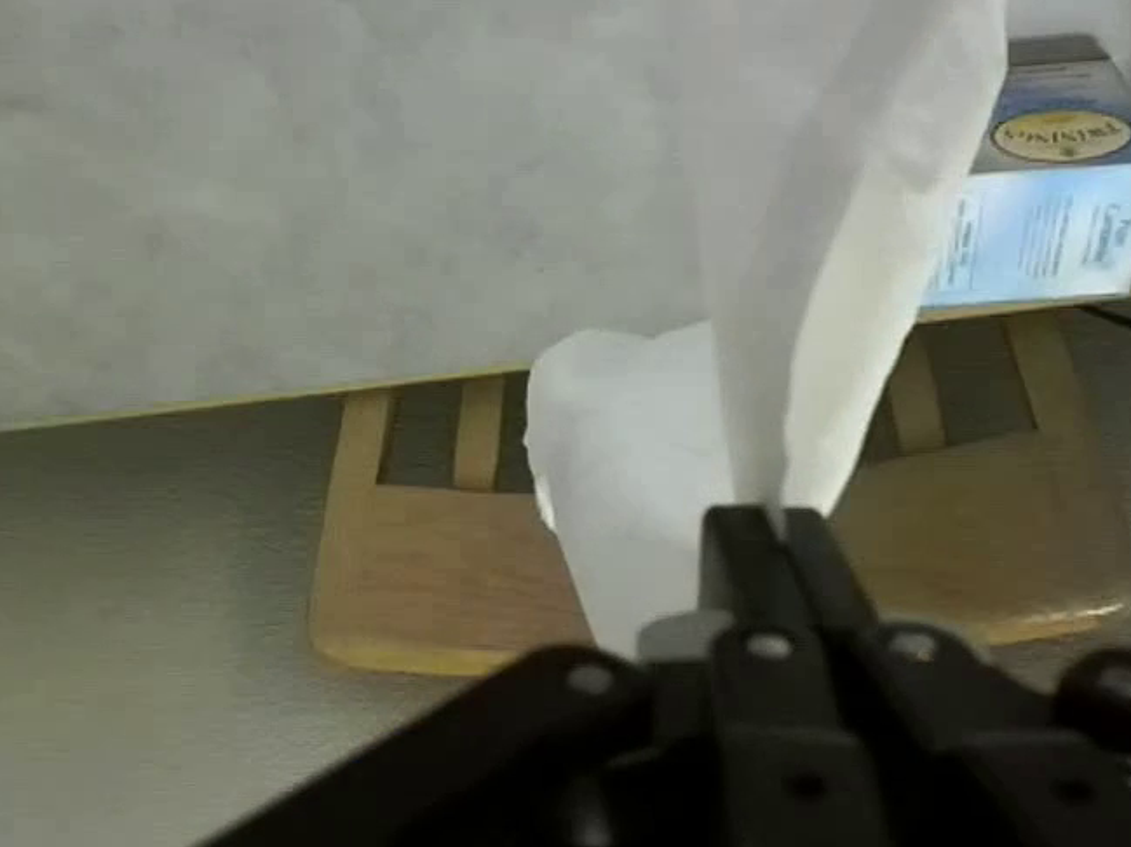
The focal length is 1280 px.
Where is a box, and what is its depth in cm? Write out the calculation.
Location: (1067, 175)
Edge pixels: (1024, 303), (1108, 61)
Size in pixels = sqrt((1108 - 1024)**2 + (303 - 61)**2) = 256 px
Actual size ~ 10.7 cm
Distance = focal length * actual size / size in pixels = 1280 * 10.7 / 256 = 53.5 cm
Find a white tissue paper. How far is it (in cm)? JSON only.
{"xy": [849, 166], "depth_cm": 17.3}
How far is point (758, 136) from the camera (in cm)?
18.1
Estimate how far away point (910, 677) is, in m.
0.122
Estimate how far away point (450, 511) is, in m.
0.717
